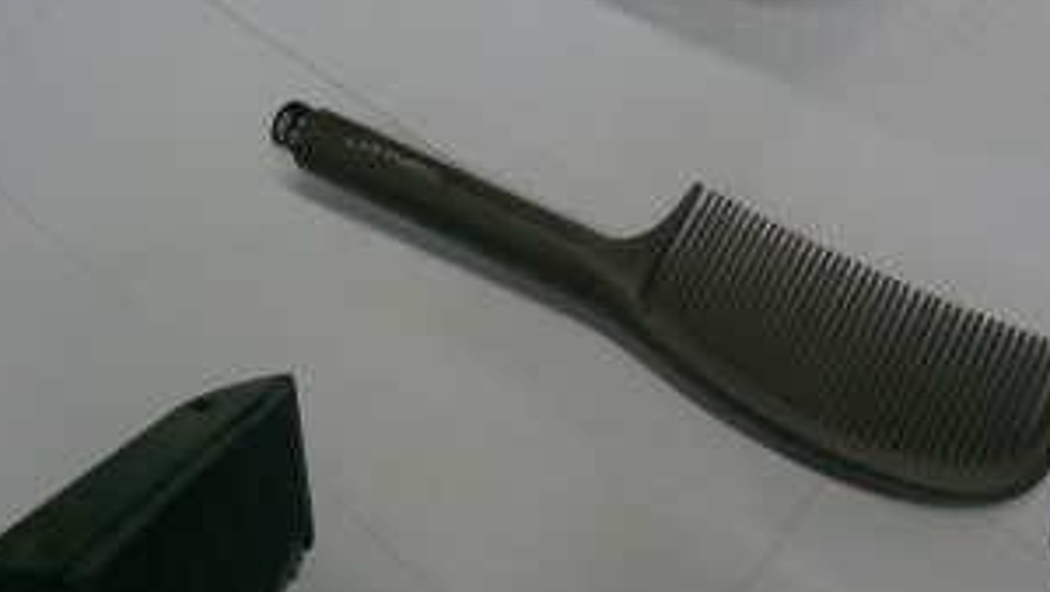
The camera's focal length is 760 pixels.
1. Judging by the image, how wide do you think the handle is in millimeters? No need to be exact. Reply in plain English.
My estimate is 17 millimetres.
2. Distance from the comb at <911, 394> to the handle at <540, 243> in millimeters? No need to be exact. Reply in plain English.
Close to 98 millimetres.
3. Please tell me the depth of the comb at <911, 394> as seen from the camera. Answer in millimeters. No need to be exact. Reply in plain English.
It's roughly 181 millimetres from the lens.
